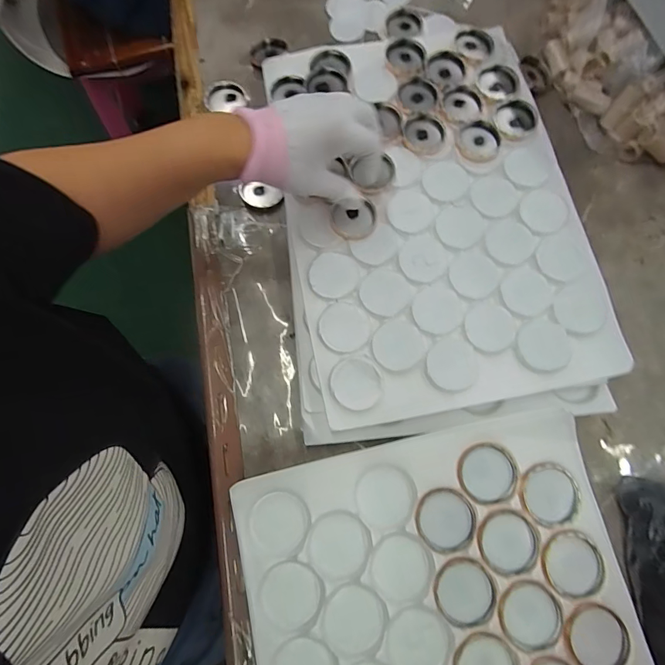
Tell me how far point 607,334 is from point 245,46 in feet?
1.778

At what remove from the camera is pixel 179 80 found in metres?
0.503

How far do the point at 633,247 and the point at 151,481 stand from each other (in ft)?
1.759

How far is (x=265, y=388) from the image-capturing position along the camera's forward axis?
0.406 meters

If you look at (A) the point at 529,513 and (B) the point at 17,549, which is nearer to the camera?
(B) the point at 17,549

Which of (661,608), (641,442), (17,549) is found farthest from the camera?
(641,442)

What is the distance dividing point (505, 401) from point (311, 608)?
0.818 feet

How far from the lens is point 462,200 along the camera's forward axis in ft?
1.417

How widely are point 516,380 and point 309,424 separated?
204mm

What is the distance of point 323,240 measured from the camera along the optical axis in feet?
1.364

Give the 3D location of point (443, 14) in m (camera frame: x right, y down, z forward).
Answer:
(0.148, -0.424, 0.533)

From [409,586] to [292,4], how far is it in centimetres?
69.2

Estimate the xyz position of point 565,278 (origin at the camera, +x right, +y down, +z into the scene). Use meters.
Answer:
(0.239, -0.055, 0.409)

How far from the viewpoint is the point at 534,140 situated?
17.51 inches

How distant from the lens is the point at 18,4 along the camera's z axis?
0.804 m

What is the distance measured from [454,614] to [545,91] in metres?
0.581

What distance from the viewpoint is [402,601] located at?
1.083 ft

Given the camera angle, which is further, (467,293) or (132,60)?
(132,60)

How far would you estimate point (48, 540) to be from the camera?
0.645ft

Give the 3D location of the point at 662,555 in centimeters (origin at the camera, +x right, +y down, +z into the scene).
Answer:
(27.7, 18.6, 33.4)

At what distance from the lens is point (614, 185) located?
0.468 m

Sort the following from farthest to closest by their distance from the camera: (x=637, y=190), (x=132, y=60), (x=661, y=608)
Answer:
(x=132, y=60)
(x=637, y=190)
(x=661, y=608)
